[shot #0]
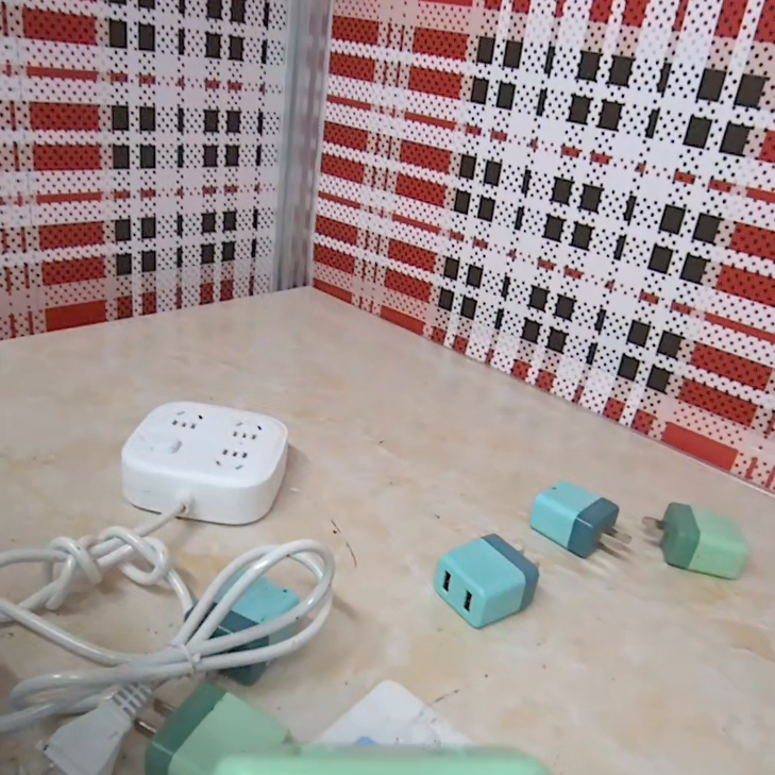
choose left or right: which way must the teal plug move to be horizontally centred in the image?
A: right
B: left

B

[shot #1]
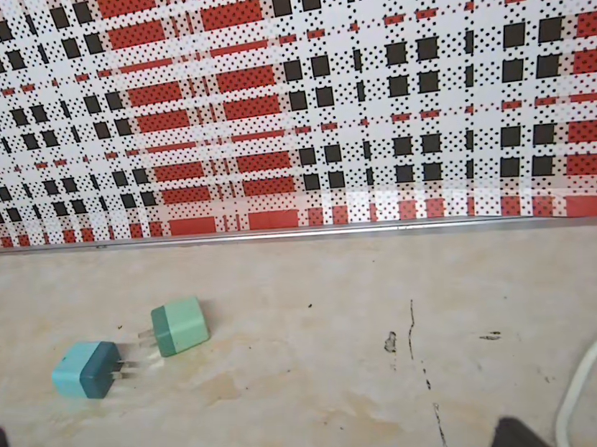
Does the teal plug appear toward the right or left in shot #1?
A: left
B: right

A

